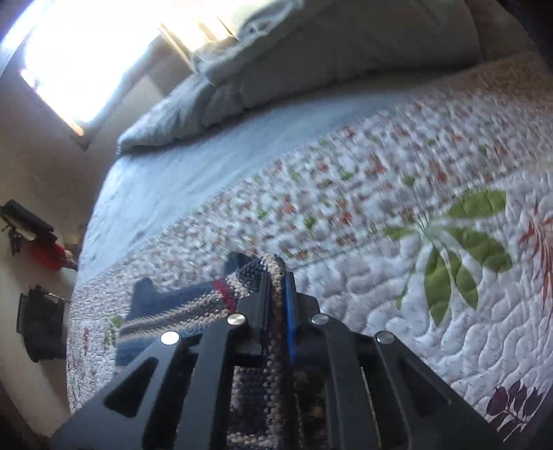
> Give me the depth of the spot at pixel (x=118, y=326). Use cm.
31.6 cm
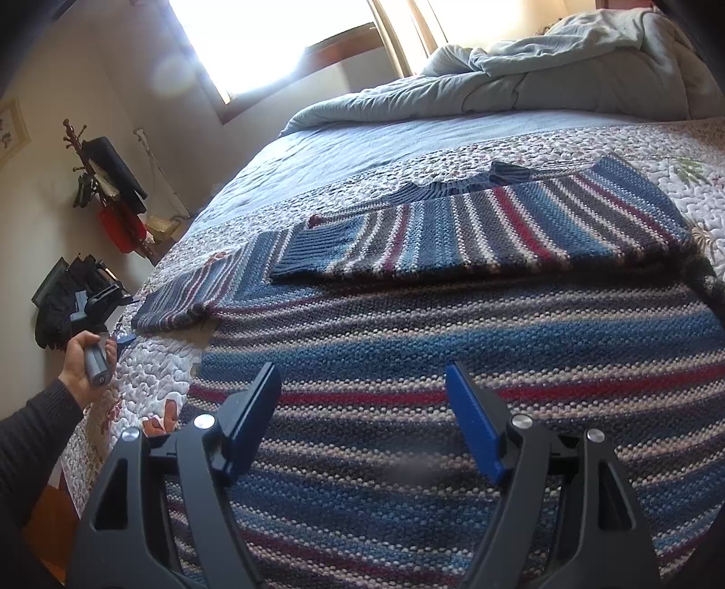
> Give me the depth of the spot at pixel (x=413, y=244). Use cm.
25.2 cm
